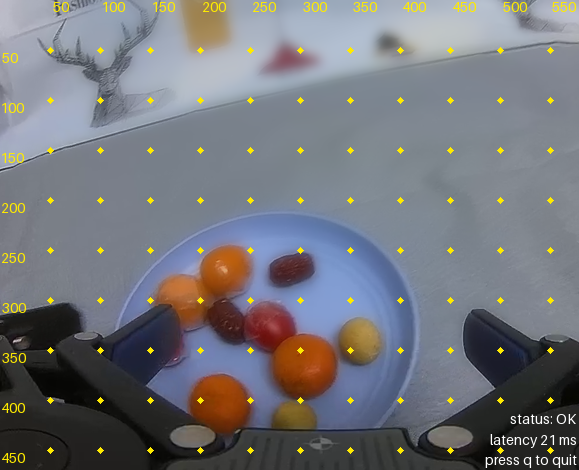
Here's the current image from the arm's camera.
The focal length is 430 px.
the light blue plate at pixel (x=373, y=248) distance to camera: 294 millimeters
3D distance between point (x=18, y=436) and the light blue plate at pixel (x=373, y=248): 262 millimeters
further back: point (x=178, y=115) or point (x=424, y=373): point (x=178, y=115)
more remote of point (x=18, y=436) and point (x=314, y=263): point (x=314, y=263)
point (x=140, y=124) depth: 516 millimeters
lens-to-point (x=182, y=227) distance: 382 millimeters
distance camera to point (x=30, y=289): 359 millimeters
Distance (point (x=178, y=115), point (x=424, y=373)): 413 millimeters
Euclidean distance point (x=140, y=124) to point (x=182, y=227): 210 millimeters
